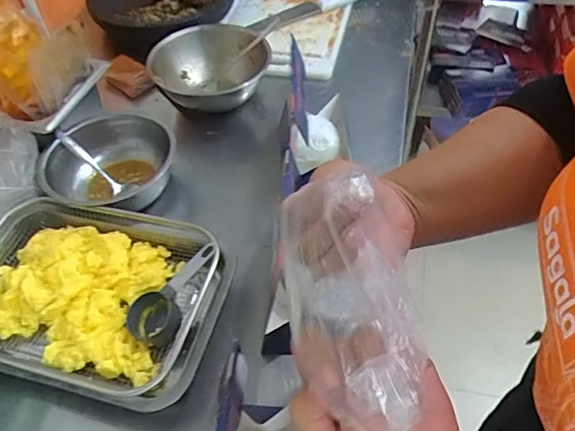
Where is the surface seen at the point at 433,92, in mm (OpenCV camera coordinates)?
(411, -345, 1405)

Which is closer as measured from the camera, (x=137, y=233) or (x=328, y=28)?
(x=137, y=233)

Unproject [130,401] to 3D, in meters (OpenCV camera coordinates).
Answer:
(-0.155, 0.184, 0.493)

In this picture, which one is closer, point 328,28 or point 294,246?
point 294,246

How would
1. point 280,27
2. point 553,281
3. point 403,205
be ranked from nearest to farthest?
point 553,281 → point 403,205 → point 280,27

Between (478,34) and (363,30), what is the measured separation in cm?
78.4

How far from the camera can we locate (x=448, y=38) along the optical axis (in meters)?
1.586

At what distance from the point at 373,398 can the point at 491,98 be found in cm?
124.2

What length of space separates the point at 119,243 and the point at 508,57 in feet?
4.193

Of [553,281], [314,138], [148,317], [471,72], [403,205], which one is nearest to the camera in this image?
[553,281]

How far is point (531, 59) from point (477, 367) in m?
0.908

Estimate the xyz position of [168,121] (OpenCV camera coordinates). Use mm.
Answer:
(-210, -167, 887)

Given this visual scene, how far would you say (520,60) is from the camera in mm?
1445

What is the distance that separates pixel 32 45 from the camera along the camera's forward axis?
76.3 cm

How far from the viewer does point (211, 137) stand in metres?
0.802

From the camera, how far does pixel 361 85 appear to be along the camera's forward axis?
0.941 metres

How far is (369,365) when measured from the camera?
0.261 metres

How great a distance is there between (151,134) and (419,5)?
0.706m

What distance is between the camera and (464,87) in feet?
4.418

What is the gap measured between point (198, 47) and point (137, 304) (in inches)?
19.06

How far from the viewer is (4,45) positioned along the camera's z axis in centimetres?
69.5

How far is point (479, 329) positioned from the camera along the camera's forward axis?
58.32 inches

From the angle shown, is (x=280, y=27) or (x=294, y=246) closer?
(x=294, y=246)
